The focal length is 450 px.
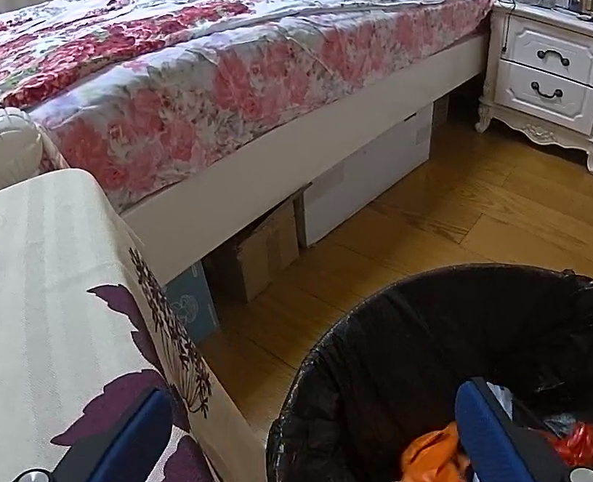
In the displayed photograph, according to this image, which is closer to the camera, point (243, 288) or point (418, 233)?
point (243, 288)

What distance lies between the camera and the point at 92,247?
22.6 cm

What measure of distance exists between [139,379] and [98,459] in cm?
8.7

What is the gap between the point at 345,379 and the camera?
9.72 inches

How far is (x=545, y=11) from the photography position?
1.279m

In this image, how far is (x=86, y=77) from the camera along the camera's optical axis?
0.548 metres

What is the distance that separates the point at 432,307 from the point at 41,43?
2.678 feet

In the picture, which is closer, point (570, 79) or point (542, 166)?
point (570, 79)

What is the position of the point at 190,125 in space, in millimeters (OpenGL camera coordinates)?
(-166, 182, -670)

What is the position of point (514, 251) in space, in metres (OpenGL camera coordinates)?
(0.605, -0.023, -1.136)

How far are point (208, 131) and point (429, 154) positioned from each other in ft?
3.498

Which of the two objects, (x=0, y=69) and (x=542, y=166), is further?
(x=542, y=166)

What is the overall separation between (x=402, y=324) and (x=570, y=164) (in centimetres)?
163.1

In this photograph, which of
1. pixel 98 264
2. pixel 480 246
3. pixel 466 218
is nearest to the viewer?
pixel 98 264

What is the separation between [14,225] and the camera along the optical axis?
24.7cm

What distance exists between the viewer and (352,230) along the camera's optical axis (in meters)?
1.245

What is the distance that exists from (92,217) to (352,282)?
0.884m

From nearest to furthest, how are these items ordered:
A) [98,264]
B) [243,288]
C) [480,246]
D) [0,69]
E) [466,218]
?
[98,264], [0,69], [243,288], [480,246], [466,218]

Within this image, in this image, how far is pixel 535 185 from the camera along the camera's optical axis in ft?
4.577

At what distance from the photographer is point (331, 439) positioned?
22.8cm

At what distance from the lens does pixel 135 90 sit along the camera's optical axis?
1.874 feet

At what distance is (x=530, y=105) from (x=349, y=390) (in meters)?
1.621

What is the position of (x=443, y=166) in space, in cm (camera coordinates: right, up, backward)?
(51.2, 26.7, -149.3)
